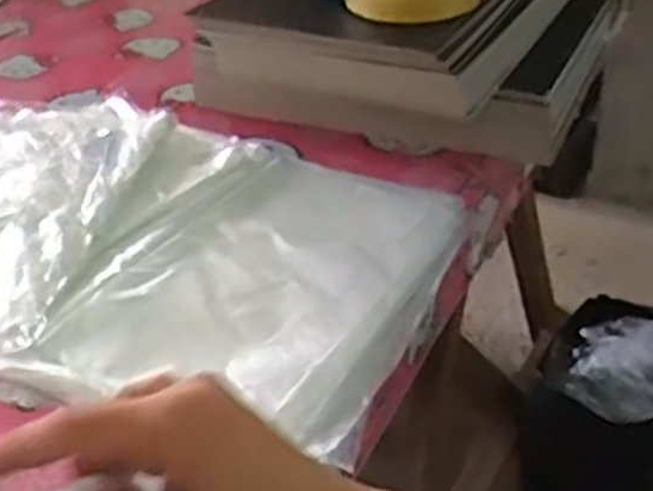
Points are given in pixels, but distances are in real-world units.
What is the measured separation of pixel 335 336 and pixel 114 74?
0.533 metres

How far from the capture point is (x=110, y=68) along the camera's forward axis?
1034mm

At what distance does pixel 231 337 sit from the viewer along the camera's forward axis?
2.082 ft

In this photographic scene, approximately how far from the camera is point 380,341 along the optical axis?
2.094 ft

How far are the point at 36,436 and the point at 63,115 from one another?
68.1cm

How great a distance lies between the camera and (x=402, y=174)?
0.800m

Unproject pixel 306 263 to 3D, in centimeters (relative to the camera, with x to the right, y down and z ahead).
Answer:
(-1.6, 1.4, 69.8)

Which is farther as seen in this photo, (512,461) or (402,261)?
(512,461)

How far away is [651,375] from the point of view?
1289mm

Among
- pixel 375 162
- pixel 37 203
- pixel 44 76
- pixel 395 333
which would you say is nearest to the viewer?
pixel 395 333

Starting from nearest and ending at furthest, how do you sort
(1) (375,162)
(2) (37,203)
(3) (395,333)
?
(3) (395,333), (2) (37,203), (1) (375,162)

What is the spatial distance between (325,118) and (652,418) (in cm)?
72.8

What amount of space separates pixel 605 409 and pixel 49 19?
0.956 meters

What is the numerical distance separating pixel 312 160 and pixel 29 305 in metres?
0.312

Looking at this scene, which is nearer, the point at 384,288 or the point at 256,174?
the point at 384,288

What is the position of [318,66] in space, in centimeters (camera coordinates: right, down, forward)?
(-0.7, -16.1, 79.5)

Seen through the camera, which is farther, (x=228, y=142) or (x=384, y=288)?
(x=228, y=142)

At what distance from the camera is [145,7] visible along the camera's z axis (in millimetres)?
1212

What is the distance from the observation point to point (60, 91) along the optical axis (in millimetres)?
996

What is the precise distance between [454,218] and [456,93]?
0.341ft

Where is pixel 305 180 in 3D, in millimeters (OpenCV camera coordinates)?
(-19, -59, 801)

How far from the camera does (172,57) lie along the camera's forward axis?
1.042m

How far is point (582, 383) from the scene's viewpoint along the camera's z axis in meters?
1.309
